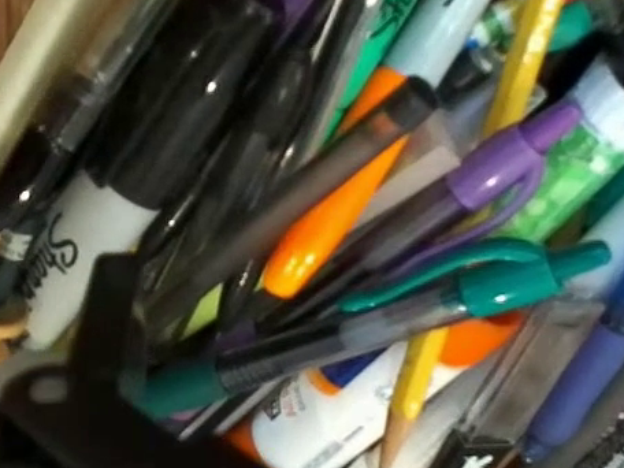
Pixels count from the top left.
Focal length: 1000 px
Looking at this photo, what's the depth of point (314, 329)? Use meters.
0.220 meters
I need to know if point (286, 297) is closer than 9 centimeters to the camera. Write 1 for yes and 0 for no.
0
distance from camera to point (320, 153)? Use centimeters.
19.0 centimeters
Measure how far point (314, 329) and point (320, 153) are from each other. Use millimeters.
47 millimeters
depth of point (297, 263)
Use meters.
0.199 meters
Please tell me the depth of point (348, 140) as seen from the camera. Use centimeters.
18.8 centimeters
